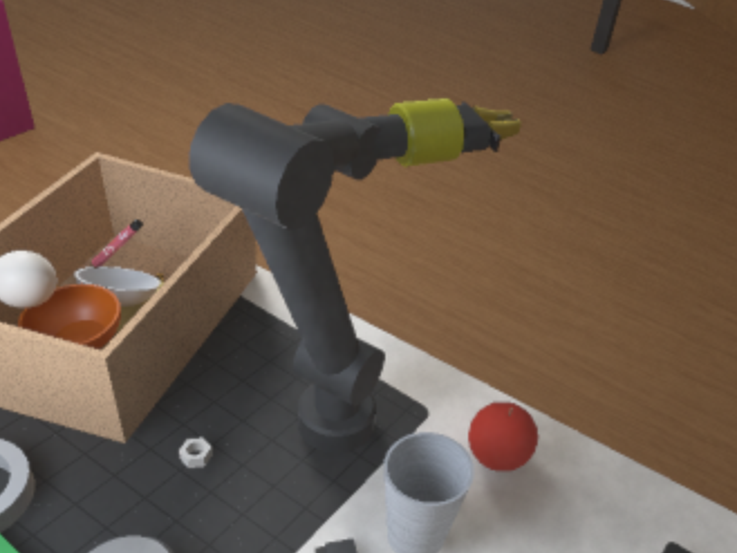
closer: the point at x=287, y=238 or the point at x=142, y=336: point at x=287, y=238
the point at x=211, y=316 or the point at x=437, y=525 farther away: point at x=211, y=316
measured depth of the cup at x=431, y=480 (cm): 70.5
